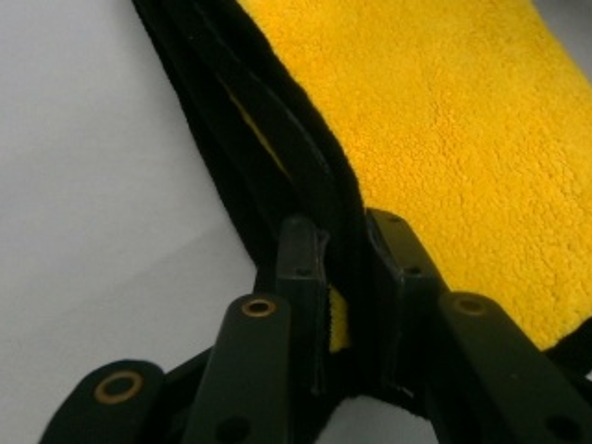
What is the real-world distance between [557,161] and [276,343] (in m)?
0.147

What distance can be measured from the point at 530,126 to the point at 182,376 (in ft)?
0.545

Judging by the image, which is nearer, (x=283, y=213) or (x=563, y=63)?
(x=283, y=213)

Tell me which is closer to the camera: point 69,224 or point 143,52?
point 69,224

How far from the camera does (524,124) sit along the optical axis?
165 mm

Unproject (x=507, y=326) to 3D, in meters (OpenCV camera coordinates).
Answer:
(0.034, 0.017, 0.065)

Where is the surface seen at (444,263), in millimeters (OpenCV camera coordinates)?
(49, 14, 132)

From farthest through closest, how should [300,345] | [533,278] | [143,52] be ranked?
1. [143,52]
2. [533,278]
3. [300,345]

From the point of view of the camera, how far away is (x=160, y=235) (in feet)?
0.467

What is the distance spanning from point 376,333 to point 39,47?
0.585ft

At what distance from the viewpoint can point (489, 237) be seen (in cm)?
13.7

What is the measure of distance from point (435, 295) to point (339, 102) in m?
0.109

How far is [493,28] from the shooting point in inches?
7.19

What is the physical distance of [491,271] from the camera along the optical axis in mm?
131

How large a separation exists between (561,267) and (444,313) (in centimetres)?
8.2

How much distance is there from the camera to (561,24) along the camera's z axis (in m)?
0.203

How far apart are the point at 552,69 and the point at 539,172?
6.2cm

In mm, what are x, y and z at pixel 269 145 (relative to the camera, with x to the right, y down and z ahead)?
(-9, -27, 140)

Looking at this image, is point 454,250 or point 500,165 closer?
point 454,250

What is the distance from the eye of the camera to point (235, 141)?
14.8cm

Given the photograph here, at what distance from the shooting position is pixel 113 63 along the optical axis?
0.170 meters

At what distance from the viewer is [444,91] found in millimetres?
168

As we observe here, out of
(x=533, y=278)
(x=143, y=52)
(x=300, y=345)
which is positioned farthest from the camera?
(x=143, y=52)
